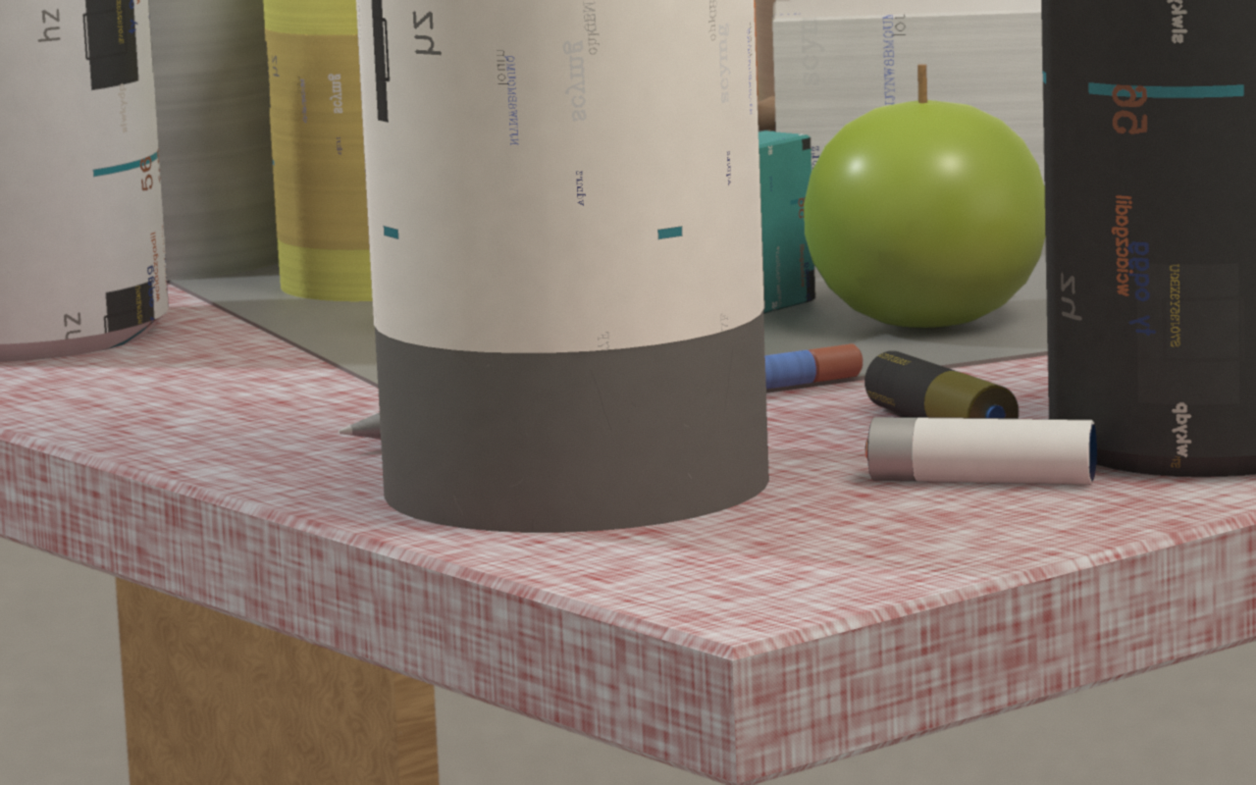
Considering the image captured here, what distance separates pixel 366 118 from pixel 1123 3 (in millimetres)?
168

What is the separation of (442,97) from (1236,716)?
2.51 metres

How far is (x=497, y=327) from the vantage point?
848 mm

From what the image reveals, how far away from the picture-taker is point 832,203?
3.392ft

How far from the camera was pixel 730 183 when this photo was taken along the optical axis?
2.818ft

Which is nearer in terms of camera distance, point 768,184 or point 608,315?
point 608,315

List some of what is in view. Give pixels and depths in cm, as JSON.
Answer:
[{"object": "battery", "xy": [982, 450], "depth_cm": 87.6}]

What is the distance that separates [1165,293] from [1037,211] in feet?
0.56

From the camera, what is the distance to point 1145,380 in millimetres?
874

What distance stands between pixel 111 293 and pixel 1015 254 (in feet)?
0.80

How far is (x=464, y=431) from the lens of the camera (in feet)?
2.81

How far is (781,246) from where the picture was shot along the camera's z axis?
42.68 inches

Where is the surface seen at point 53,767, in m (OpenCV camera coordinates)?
(-0.477, 0.312, 3.265)

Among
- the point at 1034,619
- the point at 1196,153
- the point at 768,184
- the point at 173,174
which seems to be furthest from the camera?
the point at 173,174

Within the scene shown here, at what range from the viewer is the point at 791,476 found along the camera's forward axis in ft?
2.95

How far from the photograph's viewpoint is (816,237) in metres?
1.04

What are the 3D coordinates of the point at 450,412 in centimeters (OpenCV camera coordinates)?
(-3.9, 0.4, 85.8)

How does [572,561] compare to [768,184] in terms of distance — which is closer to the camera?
[572,561]
